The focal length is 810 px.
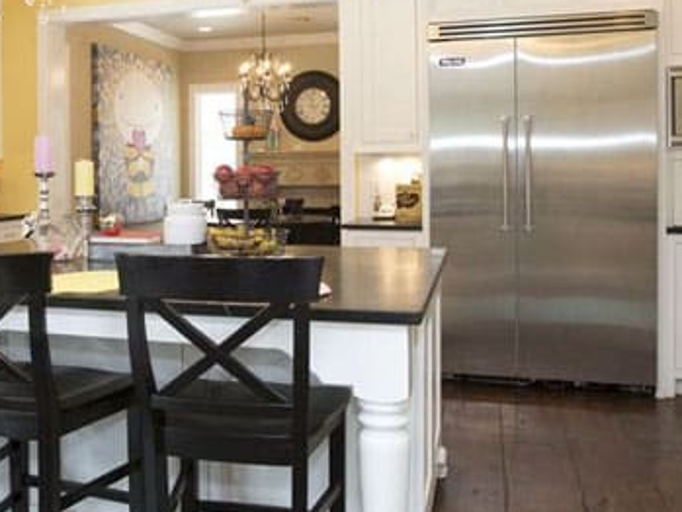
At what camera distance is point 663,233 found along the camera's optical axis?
4.62 m

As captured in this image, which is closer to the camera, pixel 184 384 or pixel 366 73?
pixel 184 384

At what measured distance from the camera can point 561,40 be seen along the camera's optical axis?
449 cm

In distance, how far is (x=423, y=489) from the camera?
8.20 ft

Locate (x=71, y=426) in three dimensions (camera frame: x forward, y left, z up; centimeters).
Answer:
(188, 64, -40)

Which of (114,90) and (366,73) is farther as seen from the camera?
(114,90)

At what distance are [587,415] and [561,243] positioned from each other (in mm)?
921

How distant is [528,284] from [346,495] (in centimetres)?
258

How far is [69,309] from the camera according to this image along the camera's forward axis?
80.5 inches

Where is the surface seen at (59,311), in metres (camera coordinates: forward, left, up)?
(2.05, 0.74, -0.14)

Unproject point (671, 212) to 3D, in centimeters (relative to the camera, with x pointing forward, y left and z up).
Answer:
(466, -177, 26)

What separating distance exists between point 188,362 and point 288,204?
6495 mm

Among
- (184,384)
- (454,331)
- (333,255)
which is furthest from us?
(454,331)

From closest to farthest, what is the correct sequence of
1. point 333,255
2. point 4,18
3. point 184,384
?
point 184,384
point 333,255
point 4,18

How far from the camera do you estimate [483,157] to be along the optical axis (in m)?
4.62

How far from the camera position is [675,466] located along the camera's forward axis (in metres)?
3.54

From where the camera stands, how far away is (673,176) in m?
4.65

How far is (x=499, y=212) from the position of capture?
15.2ft

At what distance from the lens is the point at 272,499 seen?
2.40 meters

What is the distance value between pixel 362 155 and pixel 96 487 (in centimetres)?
337

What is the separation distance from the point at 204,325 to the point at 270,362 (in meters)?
0.40

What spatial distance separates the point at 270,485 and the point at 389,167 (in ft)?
11.0
